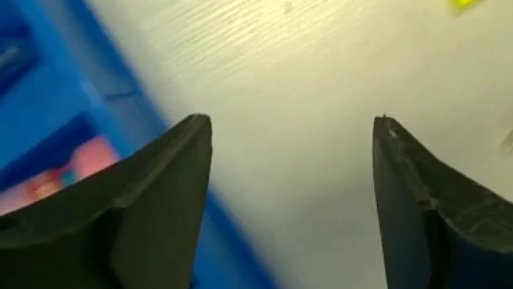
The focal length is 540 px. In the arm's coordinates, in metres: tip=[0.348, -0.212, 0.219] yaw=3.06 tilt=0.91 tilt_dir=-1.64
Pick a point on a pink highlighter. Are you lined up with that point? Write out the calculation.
Pink highlighter: pixel (94, 154)
Going straight down, the gripper lands at: (308, 99)
Gap right in the picture ≈ -0.128 m
Gap up in the picture ≈ -0.033 m
Picture right, in the arm's axes = (cos(yaw), sin(yaw)) = (cos(3.06), sin(3.06)) = (-0.997, 0.082)
Picture up, in the arm's axes = (-sin(yaw), cos(yaw)) = (-0.082, -0.997)
Move = gap right * picture right + gap up * picture up = -0.128 * (-0.997, 0.082) + (-0.033) * (-0.082, -0.997) = (0.130, 0.022) m
Target = tip + move = (0.348, -0.212) + (0.130, 0.022) = (0.478, -0.190) m
Distance to move = sqrt(0.130^2 + 0.022^2) = 0.132 m
Lined up (within 0.02 m)? 0.132 >= 0.02, so no
